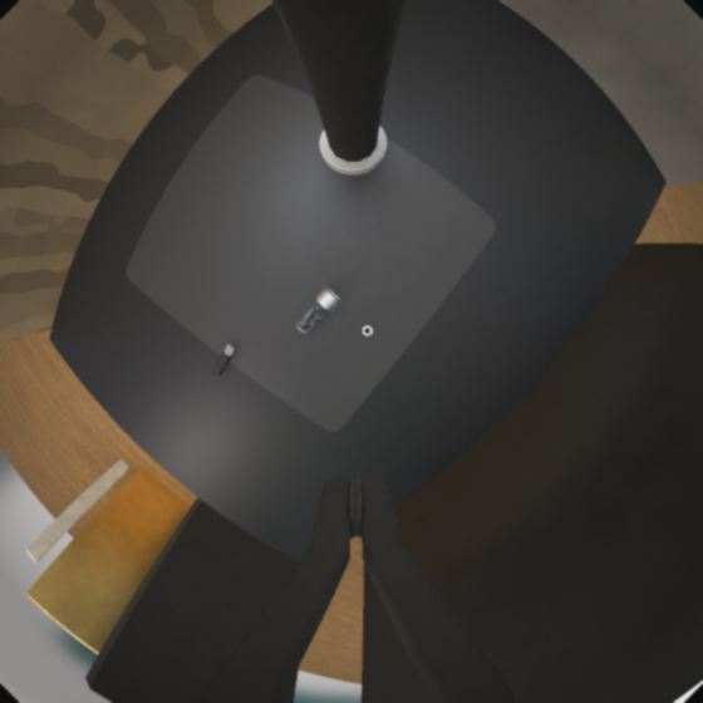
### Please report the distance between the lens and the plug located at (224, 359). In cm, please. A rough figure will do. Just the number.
42

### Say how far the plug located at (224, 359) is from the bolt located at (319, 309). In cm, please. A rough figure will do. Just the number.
17

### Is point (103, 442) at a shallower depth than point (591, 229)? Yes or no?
no

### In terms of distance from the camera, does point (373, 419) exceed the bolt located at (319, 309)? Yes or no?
yes

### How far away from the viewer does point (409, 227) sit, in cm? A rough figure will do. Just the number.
38

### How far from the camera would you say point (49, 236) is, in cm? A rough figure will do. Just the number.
33

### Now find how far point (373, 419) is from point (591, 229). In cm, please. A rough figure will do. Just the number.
48

